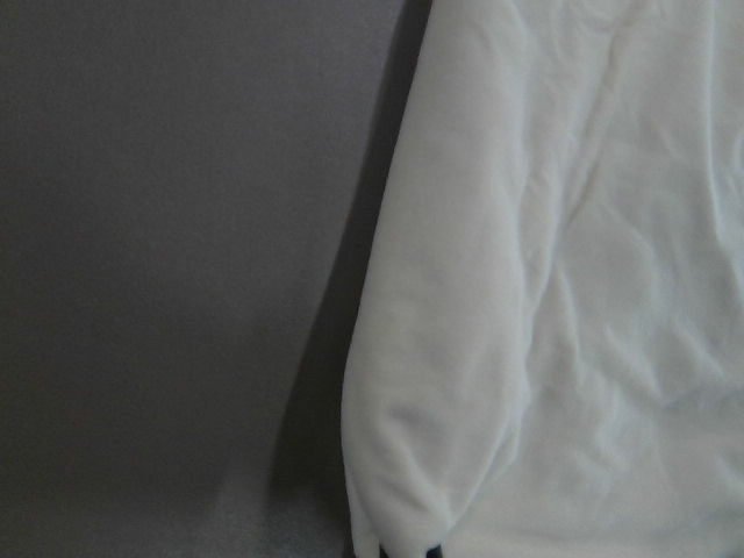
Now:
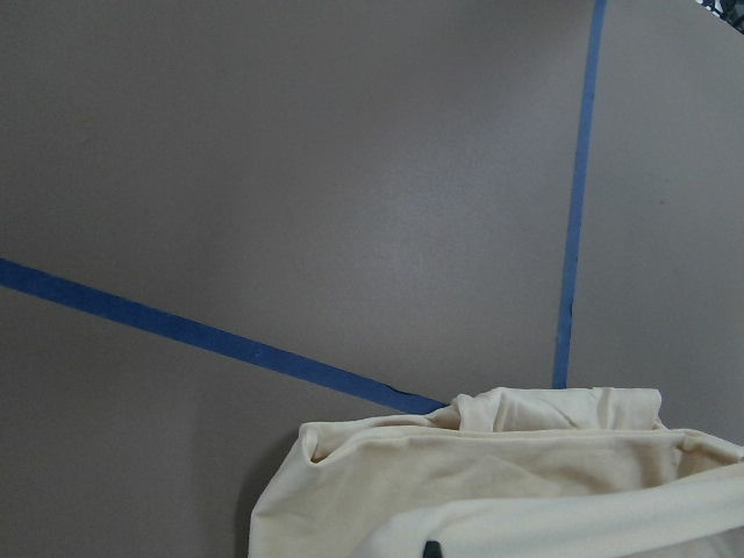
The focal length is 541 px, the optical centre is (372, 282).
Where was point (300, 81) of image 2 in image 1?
out of view
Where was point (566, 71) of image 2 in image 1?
out of view
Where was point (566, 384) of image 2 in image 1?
out of view
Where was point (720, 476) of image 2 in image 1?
out of view
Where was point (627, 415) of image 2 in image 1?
out of view
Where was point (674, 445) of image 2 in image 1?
out of view
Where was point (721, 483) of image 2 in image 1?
out of view
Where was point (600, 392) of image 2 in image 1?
out of view
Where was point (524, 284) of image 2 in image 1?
out of view
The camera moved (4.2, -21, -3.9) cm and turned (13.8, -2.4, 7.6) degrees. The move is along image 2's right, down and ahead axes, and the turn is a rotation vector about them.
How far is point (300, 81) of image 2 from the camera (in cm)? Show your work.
Match in image 1: out of view, so can't triangulate
Estimated depth ≈ 28.1 cm
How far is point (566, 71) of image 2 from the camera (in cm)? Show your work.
Match in image 1: out of view, so can't triangulate
Estimated depth ≈ 36.9 cm
